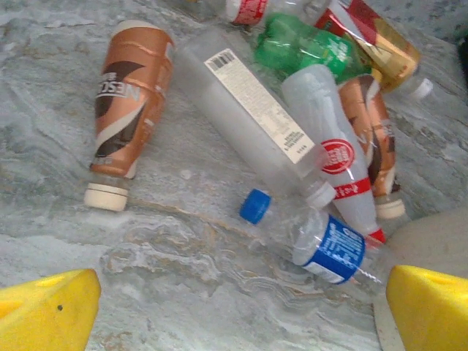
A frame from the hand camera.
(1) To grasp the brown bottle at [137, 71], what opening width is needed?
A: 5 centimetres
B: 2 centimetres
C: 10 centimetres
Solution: A: 5 centimetres
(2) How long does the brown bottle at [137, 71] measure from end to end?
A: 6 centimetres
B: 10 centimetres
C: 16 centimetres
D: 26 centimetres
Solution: C: 16 centimetres
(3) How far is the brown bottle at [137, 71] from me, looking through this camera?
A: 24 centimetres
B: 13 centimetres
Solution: A: 24 centimetres
